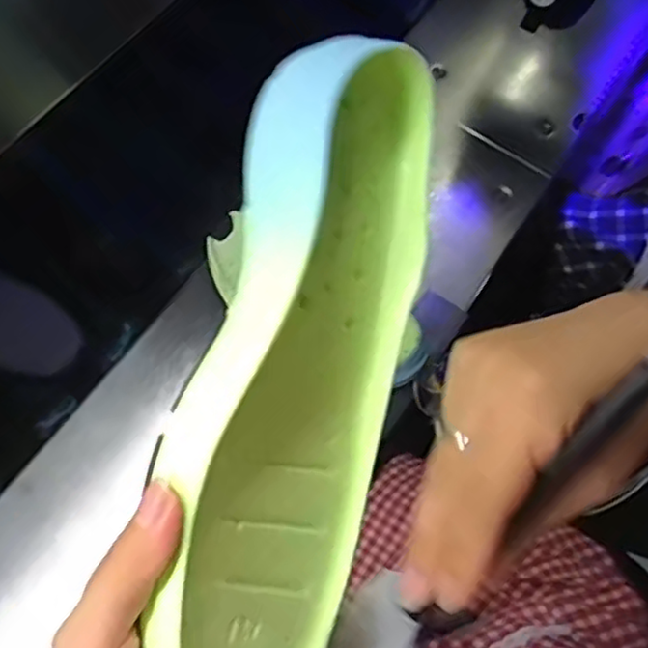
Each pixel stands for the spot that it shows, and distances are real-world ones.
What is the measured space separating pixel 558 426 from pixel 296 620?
0.454ft

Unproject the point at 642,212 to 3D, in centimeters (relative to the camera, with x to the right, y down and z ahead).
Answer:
(38.7, -13.7, 81.8)

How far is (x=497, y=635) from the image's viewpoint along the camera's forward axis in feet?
1.569

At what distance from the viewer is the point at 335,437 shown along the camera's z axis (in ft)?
1.008

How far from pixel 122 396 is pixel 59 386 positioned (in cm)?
9.2

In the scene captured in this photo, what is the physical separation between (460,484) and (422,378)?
40.0 cm

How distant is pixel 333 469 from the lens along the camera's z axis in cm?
30.7

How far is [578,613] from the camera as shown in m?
0.494

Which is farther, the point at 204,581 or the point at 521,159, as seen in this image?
the point at 521,159

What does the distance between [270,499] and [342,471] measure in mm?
42

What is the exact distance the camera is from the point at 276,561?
0.920 feet

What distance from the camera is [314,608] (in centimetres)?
28.7

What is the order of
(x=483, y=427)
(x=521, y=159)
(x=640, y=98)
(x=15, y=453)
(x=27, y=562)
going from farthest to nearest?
1. (x=640, y=98)
2. (x=521, y=159)
3. (x=15, y=453)
4. (x=27, y=562)
5. (x=483, y=427)

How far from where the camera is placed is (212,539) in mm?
251

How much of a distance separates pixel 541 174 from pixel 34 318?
54.9 centimetres

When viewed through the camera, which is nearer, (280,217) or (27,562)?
(280,217)

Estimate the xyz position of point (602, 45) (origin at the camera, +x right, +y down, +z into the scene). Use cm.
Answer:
(35.5, -35.5, 84.2)

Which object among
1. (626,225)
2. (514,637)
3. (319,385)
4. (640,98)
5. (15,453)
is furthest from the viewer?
(640,98)

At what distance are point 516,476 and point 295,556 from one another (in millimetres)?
111

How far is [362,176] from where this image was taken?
1.041 feet

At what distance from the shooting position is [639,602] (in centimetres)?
50.5

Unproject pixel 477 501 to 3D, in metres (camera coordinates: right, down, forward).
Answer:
(0.050, 0.057, 0.227)

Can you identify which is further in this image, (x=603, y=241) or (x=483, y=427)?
(x=603, y=241)
